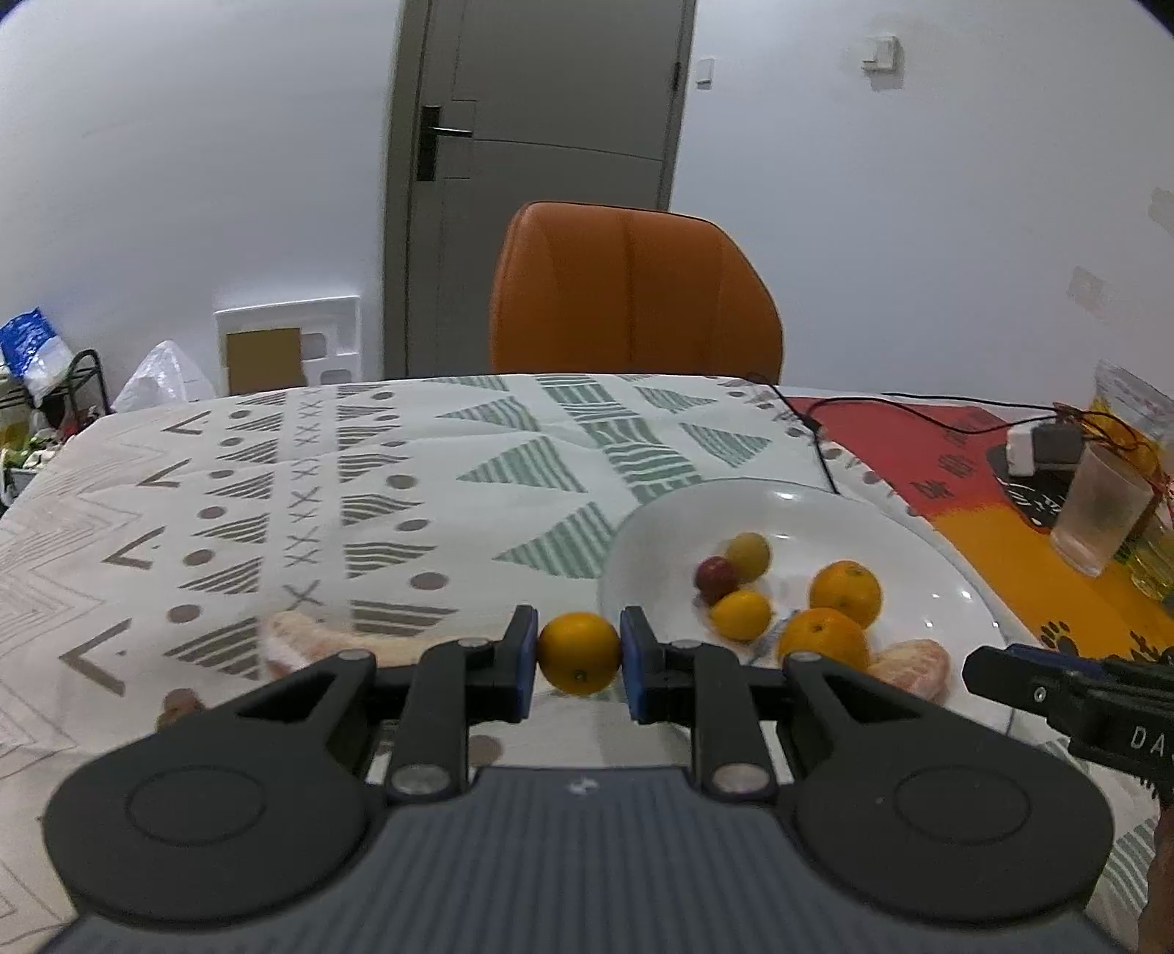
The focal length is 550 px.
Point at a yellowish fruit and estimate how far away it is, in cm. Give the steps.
Pixel: (748, 553)
Edge pixels: (738, 534), (761, 576)
Size in pixels = sqrt((761 - 738)^2 + (576 - 534)^2) = 48 px
Physical size: about 2.5 cm
Depth = focal length * physical size / size in pixels = 550 * 2.5 / 48 = 28.6 cm
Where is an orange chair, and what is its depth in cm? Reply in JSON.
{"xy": [630, 293], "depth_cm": 77.2}
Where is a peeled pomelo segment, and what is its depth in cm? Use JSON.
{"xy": [914, 664], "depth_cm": 20.8}
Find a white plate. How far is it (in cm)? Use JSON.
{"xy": [910, 541], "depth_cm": 27.2}
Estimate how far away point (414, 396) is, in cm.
43.3
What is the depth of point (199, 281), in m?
1.236
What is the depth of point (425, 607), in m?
0.240
